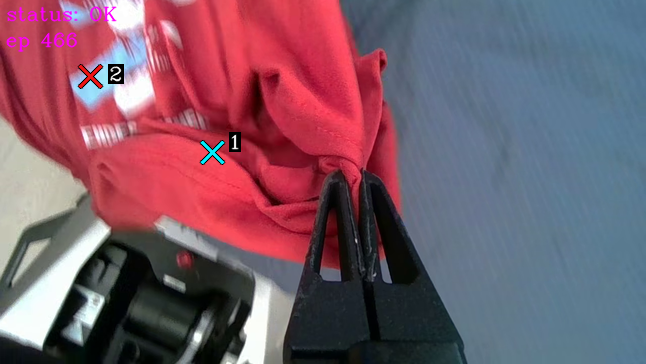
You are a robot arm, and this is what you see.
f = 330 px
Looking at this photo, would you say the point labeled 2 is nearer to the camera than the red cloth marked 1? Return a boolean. false
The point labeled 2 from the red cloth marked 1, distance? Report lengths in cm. 11.4
